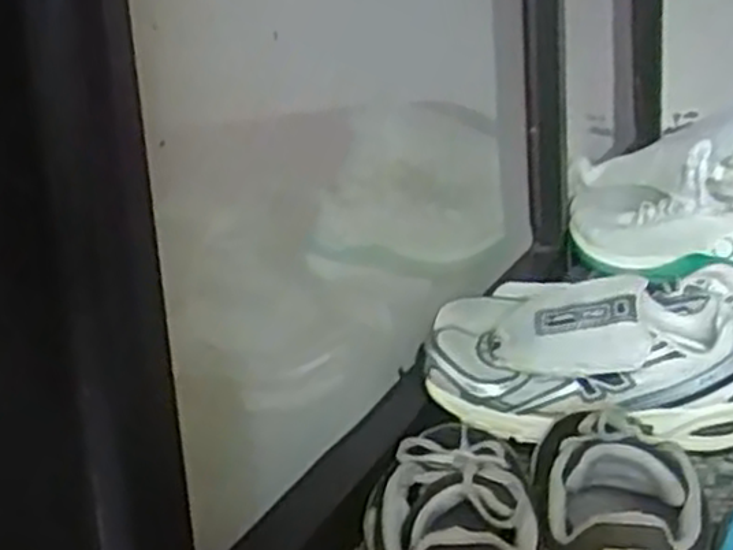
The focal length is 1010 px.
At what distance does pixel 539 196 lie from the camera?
1201mm

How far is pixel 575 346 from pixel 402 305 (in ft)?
0.96

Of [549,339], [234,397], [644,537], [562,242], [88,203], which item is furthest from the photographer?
[562,242]

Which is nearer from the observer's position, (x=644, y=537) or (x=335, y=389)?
(x=644, y=537)

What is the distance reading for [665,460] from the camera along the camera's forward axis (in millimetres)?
545

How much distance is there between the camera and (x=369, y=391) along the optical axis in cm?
78.7

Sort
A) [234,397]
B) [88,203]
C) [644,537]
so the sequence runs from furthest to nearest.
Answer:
[234,397], [644,537], [88,203]

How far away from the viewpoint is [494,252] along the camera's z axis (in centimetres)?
124.4

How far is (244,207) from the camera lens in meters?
1.29

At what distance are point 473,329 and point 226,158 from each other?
0.63 m

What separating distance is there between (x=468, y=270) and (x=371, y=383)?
0.49 metres

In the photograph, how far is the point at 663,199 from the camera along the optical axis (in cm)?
117.5

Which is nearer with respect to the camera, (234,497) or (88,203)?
(88,203)

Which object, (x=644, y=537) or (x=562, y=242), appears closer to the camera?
(x=644, y=537)

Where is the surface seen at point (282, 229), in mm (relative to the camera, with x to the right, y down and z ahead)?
(-108, -59, 1291)

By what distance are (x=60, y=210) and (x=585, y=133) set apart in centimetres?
204.9

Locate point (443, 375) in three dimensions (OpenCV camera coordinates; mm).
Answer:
(57, 75, 749)

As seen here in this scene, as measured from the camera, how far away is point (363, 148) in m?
1.43

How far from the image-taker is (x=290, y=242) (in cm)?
128.4

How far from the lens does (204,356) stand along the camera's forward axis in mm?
829

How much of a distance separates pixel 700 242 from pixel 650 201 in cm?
12.3

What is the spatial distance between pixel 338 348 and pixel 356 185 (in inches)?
20.55

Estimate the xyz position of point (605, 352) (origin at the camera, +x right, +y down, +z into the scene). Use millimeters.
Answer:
(170, 55, 717)
